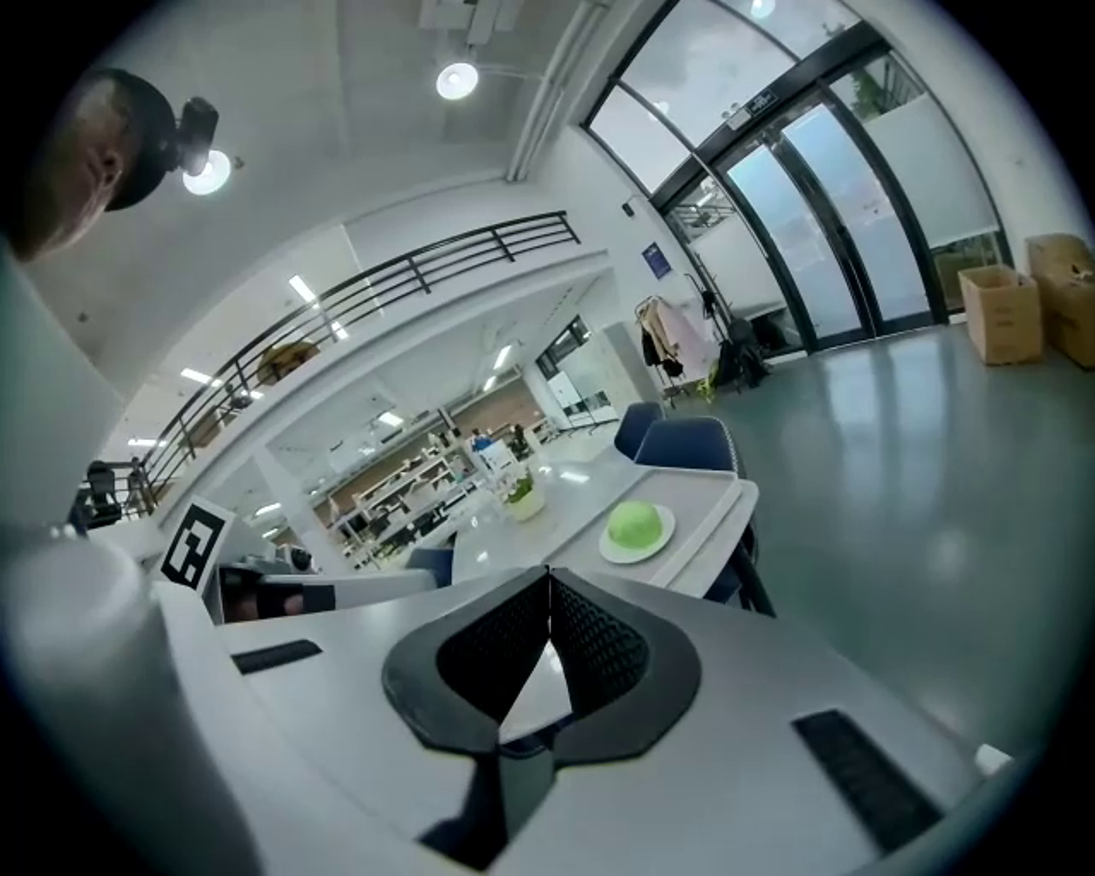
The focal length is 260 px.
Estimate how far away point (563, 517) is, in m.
0.773
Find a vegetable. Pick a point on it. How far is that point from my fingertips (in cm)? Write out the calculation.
Where the fingertips would meet: pixel (534, 567), depth ≈ 10.7 cm
Vegetable: pixel (637, 524), depth ≈ 43.1 cm
Forward = object depth - fingertip depth = 43.1 - 10.7 = 32.4 cm
Right of the fingertips ≈ 15.9 cm
Down from the fingertips ≈ 8.5 cm
Straight-line distance = √(forward² + right² + down²) = √(32.4² + 15.9² + 8.5²) = 37.1 cm
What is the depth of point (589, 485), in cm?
88.3
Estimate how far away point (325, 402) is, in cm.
242.1
